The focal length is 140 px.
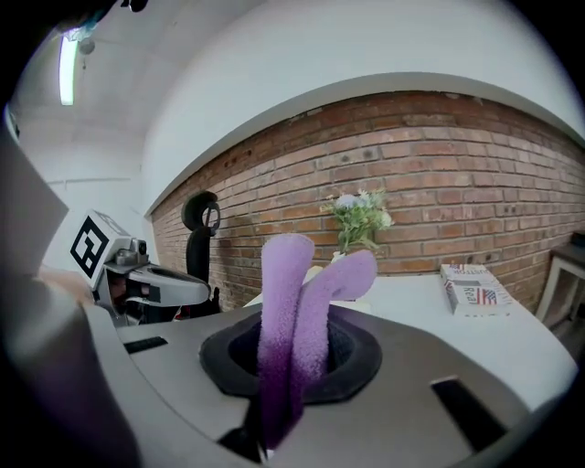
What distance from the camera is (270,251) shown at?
0.304 ft

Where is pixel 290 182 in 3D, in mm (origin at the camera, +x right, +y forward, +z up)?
(-19, 573, 218)

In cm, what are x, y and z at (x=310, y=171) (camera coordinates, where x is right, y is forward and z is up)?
(6.4, 52.9, 24.9)

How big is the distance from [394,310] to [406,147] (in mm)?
525

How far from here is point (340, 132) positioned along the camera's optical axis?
1.482 feet

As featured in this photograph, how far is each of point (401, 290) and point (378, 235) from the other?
20.1 cm

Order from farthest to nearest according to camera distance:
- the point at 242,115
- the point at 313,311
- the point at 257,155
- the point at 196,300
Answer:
the point at 257,155, the point at 242,115, the point at 196,300, the point at 313,311

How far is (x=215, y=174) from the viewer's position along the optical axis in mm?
790

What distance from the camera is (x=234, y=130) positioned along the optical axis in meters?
0.503

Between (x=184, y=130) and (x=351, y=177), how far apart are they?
1144mm

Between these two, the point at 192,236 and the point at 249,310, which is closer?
the point at 249,310

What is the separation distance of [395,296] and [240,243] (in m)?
0.746

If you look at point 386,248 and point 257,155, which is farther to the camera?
point 257,155

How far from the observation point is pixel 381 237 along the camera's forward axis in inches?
17.67

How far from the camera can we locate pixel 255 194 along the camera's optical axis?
26.10 inches

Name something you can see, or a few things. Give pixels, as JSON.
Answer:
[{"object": "purple cloth", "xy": [292, 319]}]

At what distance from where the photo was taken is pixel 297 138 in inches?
20.81

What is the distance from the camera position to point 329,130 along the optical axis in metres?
0.468
